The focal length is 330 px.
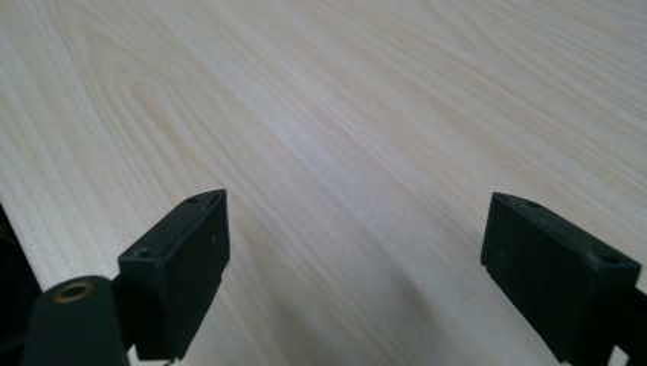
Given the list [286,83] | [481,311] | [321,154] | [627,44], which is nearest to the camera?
[481,311]

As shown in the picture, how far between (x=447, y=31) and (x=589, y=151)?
0.346 ft

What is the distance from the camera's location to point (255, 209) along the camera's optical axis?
14.0 cm

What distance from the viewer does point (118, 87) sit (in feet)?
0.556

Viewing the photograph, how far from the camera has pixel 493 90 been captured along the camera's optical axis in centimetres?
18.2

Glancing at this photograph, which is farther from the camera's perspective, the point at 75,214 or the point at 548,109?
the point at 548,109

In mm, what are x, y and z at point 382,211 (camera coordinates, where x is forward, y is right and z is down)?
(143, 25, 12)

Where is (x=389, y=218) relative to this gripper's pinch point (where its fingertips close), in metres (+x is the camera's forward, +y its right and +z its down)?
(0.029, 0.020, 0.009)

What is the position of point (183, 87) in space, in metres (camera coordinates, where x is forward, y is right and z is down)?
(0.172, -0.072, -0.049)

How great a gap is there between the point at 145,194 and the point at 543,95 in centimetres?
20.9

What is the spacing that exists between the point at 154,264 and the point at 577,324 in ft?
0.271

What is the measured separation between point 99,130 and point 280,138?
8.5 cm

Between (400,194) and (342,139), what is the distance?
0.038m

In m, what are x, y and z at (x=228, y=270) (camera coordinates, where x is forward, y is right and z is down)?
(0.127, -0.036, 0.034)

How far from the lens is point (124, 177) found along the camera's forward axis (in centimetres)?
14.5

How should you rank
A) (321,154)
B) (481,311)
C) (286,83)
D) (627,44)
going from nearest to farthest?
1. (481,311)
2. (321,154)
3. (286,83)
4. (627,44)

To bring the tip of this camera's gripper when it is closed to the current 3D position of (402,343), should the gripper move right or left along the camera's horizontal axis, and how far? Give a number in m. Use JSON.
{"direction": "right", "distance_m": 0.019}

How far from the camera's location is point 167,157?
0.494ft

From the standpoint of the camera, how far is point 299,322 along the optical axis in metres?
0.120

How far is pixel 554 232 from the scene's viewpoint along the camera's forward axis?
71 millimetres

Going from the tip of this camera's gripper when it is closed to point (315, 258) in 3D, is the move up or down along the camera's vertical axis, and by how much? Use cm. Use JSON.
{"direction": "down", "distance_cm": 2.3}

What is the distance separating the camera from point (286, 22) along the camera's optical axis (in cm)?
20.2

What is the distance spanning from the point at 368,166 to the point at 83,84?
0.152 m

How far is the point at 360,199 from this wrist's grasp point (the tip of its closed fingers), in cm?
3.3

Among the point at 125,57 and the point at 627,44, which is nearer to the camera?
the point at 125,57

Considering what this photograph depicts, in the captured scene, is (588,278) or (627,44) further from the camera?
(627,44)

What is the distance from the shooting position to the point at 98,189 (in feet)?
0.463
